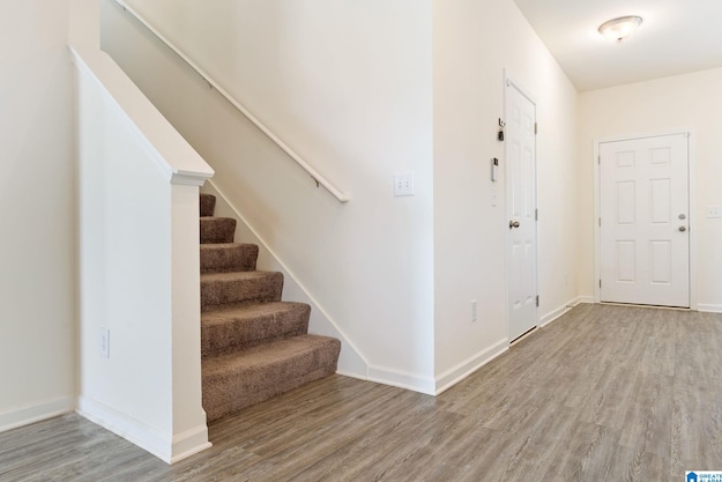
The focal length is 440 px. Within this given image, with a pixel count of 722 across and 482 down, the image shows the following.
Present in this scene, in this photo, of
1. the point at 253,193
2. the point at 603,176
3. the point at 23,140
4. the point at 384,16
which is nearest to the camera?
the point at 23,140

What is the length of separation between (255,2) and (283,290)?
2.00 m

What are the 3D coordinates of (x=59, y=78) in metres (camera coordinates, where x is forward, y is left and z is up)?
(2.03, 1.41, 0.76)

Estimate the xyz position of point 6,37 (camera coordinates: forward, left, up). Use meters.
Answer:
(1.88, 1.53, 0.88)

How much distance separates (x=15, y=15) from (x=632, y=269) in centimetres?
579

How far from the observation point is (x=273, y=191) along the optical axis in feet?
9.62

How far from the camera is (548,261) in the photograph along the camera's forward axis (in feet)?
13.8

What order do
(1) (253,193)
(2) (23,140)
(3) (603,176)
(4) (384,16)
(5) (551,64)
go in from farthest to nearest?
1. (3) (603,176)
2. (5) (551,64)
3. (1) (253,193)
4. (4) (384,16)
5. (2) (23,140)

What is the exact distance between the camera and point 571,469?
152 cm

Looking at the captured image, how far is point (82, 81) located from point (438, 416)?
88.3 inches

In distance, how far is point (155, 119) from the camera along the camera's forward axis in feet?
5.74

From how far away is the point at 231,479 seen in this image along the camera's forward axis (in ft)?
4.77

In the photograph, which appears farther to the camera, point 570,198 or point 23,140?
point 570,198

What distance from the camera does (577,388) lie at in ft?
7.61

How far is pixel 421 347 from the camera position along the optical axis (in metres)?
2.28

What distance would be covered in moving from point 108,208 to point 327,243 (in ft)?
3.90

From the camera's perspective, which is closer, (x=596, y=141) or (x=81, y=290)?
(x=81, y=290)

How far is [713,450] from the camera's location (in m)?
1.65

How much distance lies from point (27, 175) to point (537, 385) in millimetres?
2697

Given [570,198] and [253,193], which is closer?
[253,193]

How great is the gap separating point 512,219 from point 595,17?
185 centimetres

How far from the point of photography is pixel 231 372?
198 cm

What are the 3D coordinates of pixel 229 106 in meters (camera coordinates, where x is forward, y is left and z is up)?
(3.22, 0.97, 0.99)
